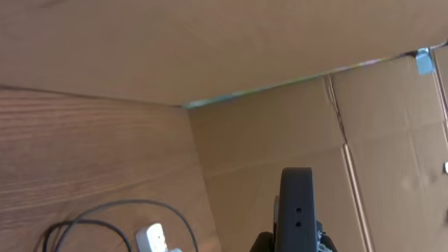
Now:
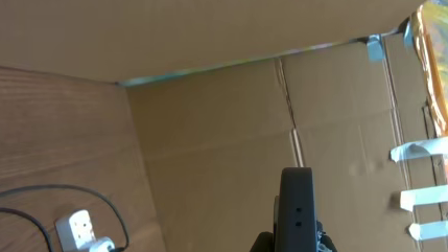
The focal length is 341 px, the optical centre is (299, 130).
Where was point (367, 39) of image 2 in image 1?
[415, 52]
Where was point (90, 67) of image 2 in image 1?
[161, 93]
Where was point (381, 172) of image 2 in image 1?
[436, 185]
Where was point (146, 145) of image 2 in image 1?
[206, 163]
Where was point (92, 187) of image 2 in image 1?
[163, 202]
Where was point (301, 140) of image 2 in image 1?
[352, 155]
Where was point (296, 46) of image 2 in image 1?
[345, 63]
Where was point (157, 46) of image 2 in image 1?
[220, 71]
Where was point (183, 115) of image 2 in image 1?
[239, 134]
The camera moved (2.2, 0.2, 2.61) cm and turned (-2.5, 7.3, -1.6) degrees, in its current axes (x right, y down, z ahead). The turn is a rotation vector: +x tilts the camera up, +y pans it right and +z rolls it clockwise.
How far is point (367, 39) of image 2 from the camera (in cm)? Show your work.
Same point in image 1: (415, 52)
Lens distortion: small
Without the rotation = (415, 52) rotated by (2.5, -7.3, 1.6) degrees = (372, 42)
Disparity in x = 372 - 367 = 5 px, too small to triangulate
Depth ≈ 96.2 cm
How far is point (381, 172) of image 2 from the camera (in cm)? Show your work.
Same point in image 1: (436, 185)
Lens distortion: small
Without the rotation = (436, 185) rotated by (2.5, -7.3, 1.6) degrees = (386, 171)
Disparity in x = 386 - 381 = 5 px, too small to triangulate
Depth ≈ 99.0 cm
